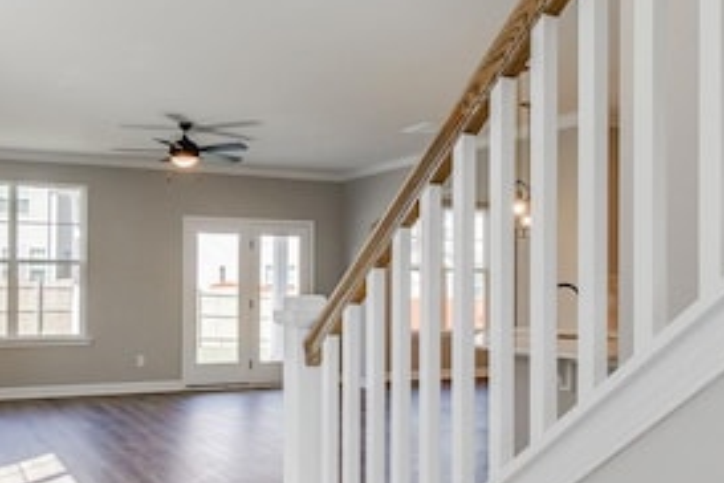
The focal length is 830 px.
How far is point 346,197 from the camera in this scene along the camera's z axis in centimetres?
1029

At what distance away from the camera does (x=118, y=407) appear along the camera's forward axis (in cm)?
774

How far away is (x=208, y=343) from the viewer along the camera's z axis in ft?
30.9

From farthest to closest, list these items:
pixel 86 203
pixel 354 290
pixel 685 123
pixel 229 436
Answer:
pixel 86 203 → pixel 229 436 → pixel 685 123 → pixel 354 290

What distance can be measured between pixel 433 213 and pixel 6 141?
725 centimetres

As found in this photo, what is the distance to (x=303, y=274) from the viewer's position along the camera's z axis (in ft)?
32.8

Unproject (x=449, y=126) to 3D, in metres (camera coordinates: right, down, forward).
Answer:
(0.15, -0.20, 1.51)

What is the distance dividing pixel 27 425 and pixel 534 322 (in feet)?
20.6

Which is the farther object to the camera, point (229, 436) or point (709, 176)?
point (229, 436)

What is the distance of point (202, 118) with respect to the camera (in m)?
6.85

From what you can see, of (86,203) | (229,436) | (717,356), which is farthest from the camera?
(86,203)

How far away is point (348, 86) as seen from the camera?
19.7 ft

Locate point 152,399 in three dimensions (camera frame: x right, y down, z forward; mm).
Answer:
(-2192, 1646, 8330)

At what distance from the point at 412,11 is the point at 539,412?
139 inches

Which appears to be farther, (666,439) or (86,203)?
(86,203)

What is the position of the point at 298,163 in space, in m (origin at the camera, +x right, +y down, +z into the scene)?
(-0.75, -0.85, 9.38)

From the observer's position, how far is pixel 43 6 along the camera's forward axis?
4.23 m

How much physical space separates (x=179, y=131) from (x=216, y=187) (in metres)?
2.25

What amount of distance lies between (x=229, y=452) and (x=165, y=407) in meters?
2.29

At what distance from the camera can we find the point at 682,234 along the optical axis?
2.10 m

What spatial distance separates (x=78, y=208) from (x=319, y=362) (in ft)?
24.2

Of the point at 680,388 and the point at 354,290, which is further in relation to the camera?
the point at 354,290

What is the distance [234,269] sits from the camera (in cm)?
968
